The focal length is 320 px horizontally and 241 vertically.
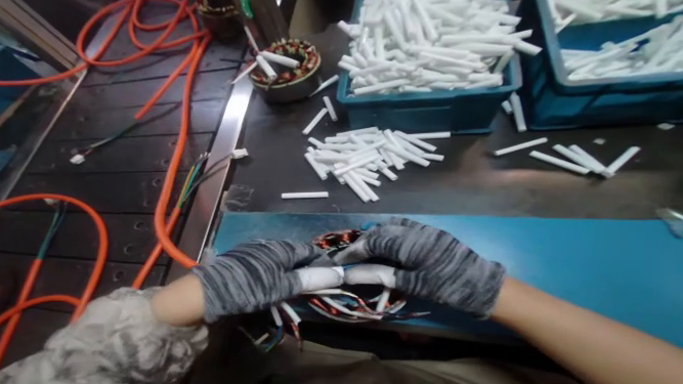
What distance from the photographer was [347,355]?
444 mm

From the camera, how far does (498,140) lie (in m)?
0.46

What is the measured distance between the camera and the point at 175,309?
196 millimetres

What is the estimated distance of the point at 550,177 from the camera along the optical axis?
0.42m

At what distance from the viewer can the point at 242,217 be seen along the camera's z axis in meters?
0.43

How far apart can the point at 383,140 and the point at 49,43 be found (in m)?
0.85

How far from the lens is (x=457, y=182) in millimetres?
423

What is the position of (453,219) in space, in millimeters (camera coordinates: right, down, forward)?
(125, 44, 388)

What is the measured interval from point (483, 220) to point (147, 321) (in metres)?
0.35

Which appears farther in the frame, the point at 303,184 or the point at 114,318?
the point at 303,184

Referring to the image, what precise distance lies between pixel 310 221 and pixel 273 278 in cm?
19.2

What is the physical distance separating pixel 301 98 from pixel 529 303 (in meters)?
0.48

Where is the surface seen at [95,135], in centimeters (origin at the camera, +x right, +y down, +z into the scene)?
(-49.8, -15.2, 60.4)

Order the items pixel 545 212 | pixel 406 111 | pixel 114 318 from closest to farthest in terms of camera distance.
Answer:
pixel 114 318 → pixel 545 212 → pixel 406 111

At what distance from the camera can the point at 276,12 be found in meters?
0.56

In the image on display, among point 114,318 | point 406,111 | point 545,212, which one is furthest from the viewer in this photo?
point 406,111

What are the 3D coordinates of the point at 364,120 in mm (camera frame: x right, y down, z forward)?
(27, -123, 448)

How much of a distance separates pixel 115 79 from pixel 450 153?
76.1 cm

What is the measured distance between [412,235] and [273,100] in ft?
1.39

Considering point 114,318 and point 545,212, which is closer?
point 114,318

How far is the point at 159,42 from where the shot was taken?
0.71 meters

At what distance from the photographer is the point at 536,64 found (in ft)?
1.51
